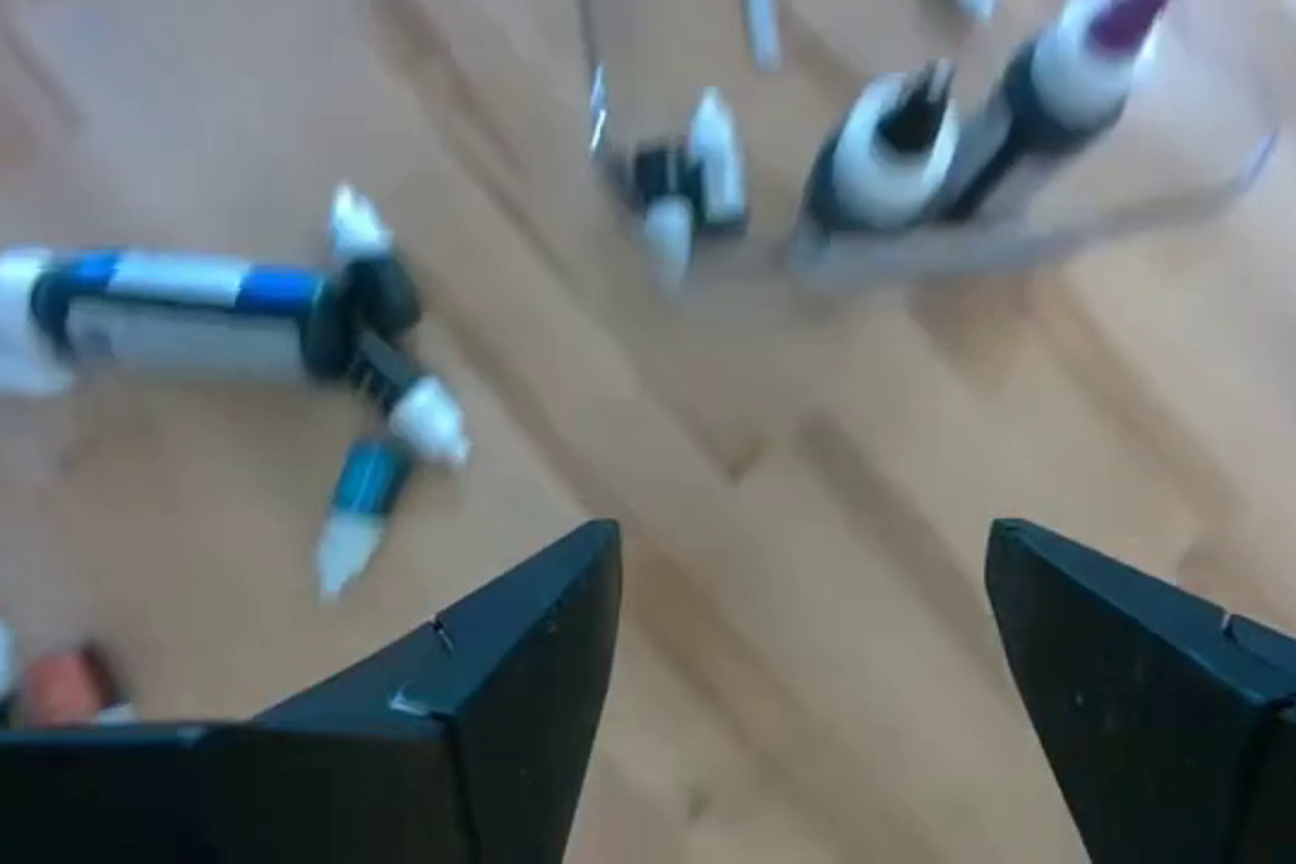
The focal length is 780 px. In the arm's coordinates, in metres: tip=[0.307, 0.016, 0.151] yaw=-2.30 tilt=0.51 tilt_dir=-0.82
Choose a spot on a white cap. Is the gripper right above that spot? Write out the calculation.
White cap: pixel (426, 418)
Going straight down, the gripper lands at: (757, 551)
Offset right in the picture ~ -0.107 m
Offset up in the picture ~ 0.041 m
Picture right, in the arm's axes = (cos(yaw), sin(yaw)) = (cos(-2.30), sin(-2.30)) = (-0.666, -0.746)
Picture up, in the arm's axes = (-sin(yaw), cos(yaw)) = (0.746, -0.666)
Move = offset right * picture right + offset up * picture up = -0.107 * (-0.666, -0.746) + 0.041 * (0.746, -0.666) = (0.102, 0.053) m
Target = tip + move = (0.307, 0.016) + (0.102, 0.053) = (0.409, 0.069) m
Distance to move = sqrt(0.102**2 + 0.053**2) = 0.115 m
Lined up (within 0.02 m)? 0.115 >= 0.02, so no
